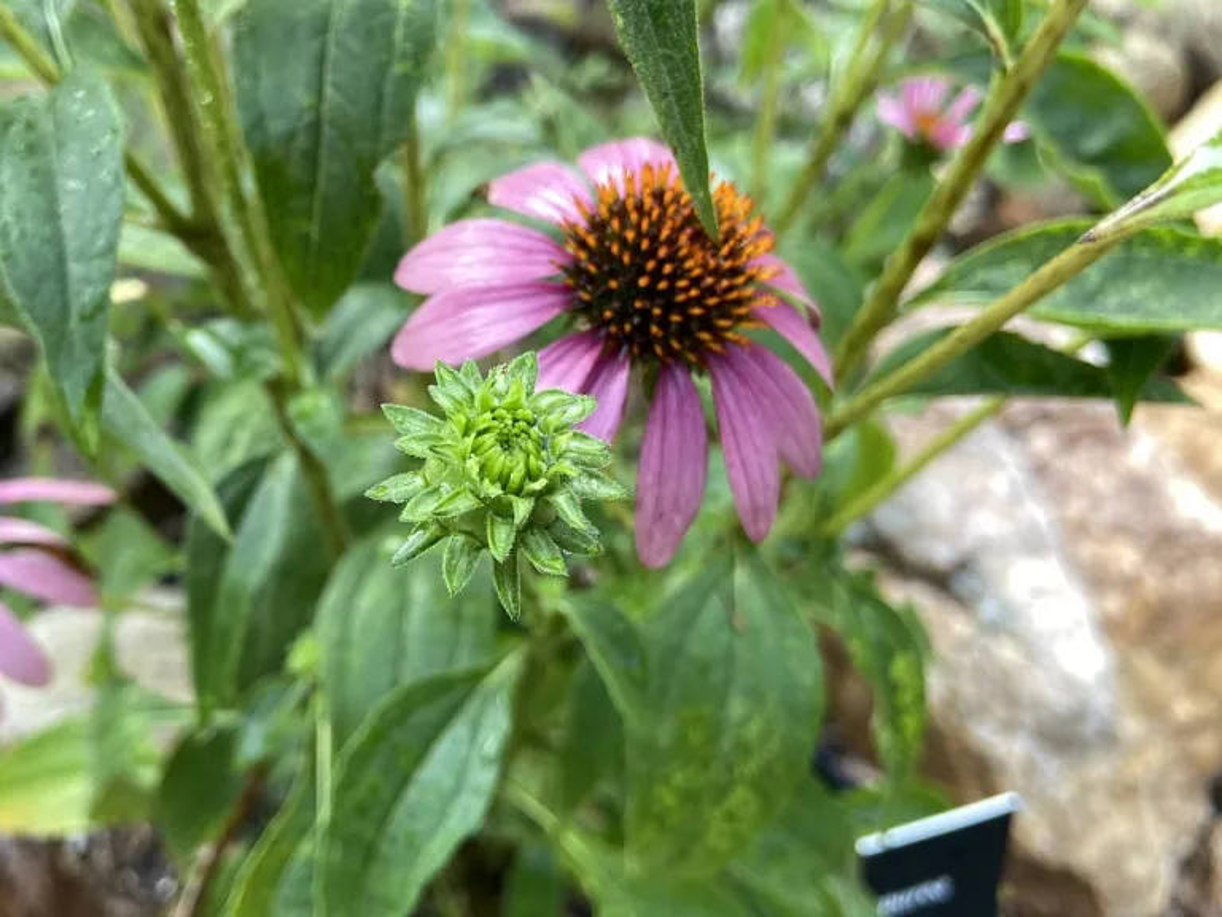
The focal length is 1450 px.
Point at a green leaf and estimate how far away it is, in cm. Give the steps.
Pixel: (1019, 370)
Edge pixels: (882, 360), (1187, 398)
Size in the image = sqrt((1187 - 882)^2 + (398 - 360)^2) = 307 px
Actual size ≈ 5.8 cm
Depth = focal length * actual size / size in the image = 1450 * 5.8 / 307 = 27.4 cm
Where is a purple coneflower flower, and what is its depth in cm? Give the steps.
Pixel: (634, 323)
Edge pixels: (459, 222), (821, 460)
Size in the image = sqrt((821 - 459)^2 + (460 - 222)^2) = 433 px
Actual size ≈ 8.2 cm
Depth = focal length * actual size / size in the image = 1450 * 8.2 / 433 = 27.5 cm
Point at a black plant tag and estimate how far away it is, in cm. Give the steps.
Pixel: (941, 862)
Edge pixels: (871, 889), (1009, 831)
Size in the image = sqrt((1009 - 871)^2 + (889 - 831)^2) = 150 px
Actual size ≈ 4.1 cm
Depth = focal length * actual size / size in the image = 1450 * 4.1 / 150 = 39.6 cm
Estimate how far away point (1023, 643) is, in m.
0.505
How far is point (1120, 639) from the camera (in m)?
0.510
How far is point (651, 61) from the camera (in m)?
0.203
